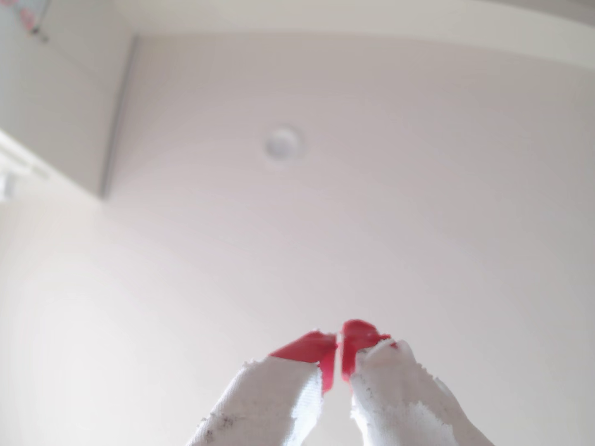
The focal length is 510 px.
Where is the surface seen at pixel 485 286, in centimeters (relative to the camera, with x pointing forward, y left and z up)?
(59.4, -23.3, -7.8)

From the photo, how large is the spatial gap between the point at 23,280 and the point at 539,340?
2.383 feet

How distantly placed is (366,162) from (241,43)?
0.827 feet

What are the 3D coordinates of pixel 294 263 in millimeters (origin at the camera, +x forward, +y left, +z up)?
(621, 4, -49)

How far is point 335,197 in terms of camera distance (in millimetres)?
632

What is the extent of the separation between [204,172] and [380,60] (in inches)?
11.17

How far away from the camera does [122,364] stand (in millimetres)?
617

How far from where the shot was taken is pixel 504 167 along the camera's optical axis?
622mm

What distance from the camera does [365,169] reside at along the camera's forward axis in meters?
0.636

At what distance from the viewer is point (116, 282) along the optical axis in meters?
0.638

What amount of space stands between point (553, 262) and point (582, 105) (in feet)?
0.823

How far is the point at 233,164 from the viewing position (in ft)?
2.141

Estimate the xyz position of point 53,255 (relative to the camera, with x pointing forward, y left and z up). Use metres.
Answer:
(0.655, 0.349, -0.045)

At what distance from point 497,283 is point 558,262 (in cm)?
9.7

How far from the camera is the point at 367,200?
2.062 ft

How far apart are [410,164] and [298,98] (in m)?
0.172

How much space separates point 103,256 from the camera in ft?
2.121

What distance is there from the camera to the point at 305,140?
65.1 cm
